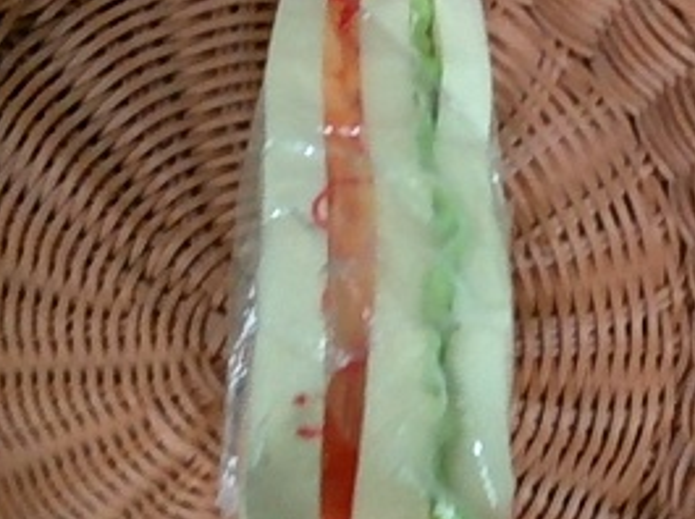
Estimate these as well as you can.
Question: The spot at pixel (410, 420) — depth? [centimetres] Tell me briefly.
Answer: 21.5 cm.

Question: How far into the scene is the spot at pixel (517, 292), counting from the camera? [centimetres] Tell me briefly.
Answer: Estimated at 26.5 cm.

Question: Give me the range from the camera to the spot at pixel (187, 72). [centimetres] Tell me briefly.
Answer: 26.9 cm.

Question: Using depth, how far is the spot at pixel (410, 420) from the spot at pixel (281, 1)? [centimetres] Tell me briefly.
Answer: Somewhere around 10.4 cm.

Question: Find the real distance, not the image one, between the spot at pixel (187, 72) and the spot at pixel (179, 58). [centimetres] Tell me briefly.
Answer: Approximately 0.4 cm.

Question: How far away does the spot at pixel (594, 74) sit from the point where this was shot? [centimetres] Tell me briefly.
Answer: It's about 25.5 cm away.

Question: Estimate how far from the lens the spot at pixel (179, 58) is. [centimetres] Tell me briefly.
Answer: That's 26.9 cm.

